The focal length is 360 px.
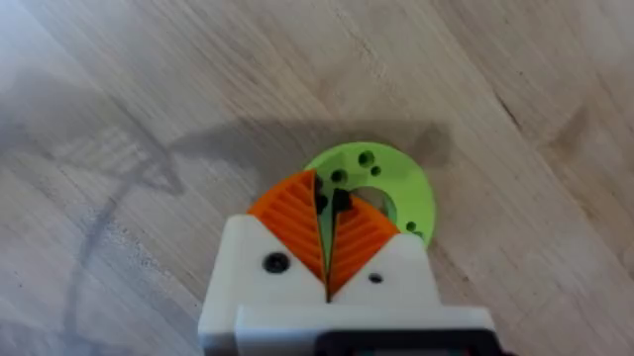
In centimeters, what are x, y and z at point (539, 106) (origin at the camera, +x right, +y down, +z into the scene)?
(14.4, -4.4, 24.0)

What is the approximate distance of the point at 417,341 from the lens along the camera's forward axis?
0.332 feet

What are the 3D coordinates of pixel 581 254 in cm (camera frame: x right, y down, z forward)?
(18.3, 5.8, 25.4)

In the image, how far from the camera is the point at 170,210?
211 mm

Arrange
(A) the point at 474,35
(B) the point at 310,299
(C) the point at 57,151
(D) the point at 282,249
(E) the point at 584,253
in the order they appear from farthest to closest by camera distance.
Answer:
(E) the point at 584,253 → (A) the point at 474,35 → (C) the point at 57,151 → (D) the point at 282,249 → (B) the point at 310,299

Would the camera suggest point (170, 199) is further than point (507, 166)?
No

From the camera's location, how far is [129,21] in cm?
20.0

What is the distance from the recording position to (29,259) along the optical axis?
0.20 m

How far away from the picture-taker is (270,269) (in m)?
0.14

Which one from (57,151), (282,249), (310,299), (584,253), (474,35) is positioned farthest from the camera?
(584,253)

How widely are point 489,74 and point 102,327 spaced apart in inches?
11.13

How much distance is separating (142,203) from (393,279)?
149mm

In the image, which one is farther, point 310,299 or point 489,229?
point 489,229

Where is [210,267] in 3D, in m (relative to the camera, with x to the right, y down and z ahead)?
(-0.067, 0.057, 0.217)

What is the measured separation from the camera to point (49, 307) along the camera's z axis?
8.12 inches

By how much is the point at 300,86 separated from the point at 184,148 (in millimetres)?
77

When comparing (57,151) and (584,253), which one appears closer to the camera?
(57,151)

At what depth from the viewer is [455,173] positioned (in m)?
0.23

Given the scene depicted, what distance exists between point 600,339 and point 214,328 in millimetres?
290

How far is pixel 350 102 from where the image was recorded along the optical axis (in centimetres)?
22.1

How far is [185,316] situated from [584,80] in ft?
0.98

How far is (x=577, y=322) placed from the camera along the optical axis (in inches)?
10.17

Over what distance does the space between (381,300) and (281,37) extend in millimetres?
156
